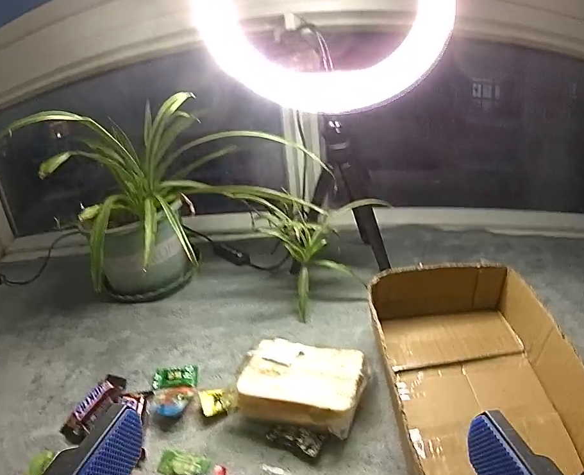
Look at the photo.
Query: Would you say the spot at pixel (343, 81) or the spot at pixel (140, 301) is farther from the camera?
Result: The spot at pixel (140, 301).
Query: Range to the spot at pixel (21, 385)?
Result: 37.6 centimeters.
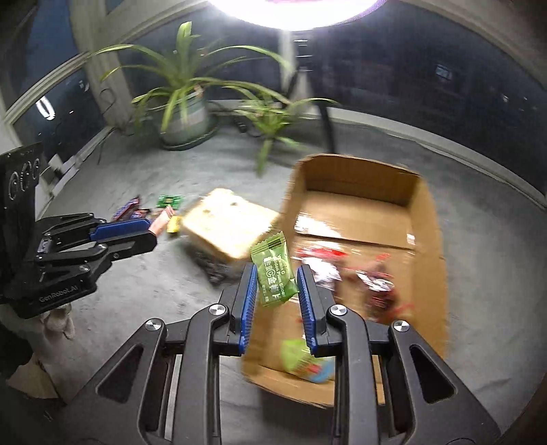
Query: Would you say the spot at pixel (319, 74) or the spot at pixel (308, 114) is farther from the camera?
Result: The spot at pixel (308, 114).
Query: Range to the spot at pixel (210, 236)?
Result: 23.1 centimeters.
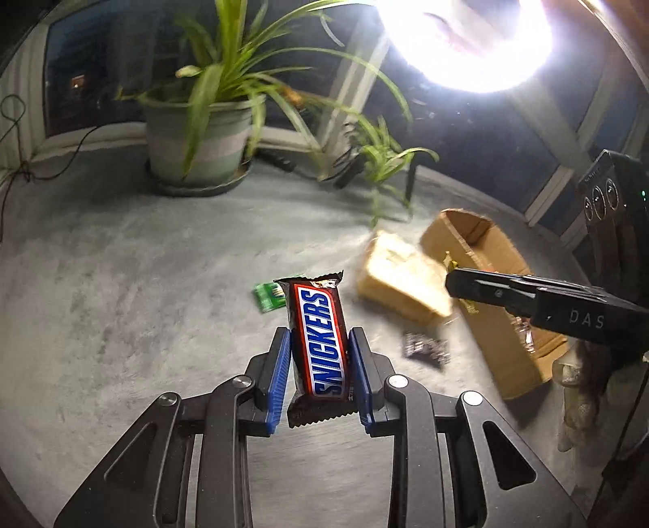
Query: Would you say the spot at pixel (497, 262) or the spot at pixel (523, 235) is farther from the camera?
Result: The spot at pixel (523, 235).
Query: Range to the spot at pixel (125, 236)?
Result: 19.4 centimeters.
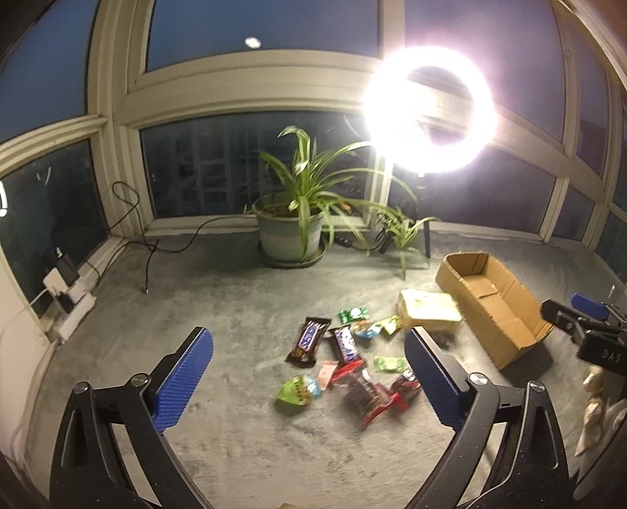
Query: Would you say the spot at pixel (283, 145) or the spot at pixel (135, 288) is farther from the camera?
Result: The spot at pixel (283, 145).
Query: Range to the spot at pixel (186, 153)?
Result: 54.1 centimeters.
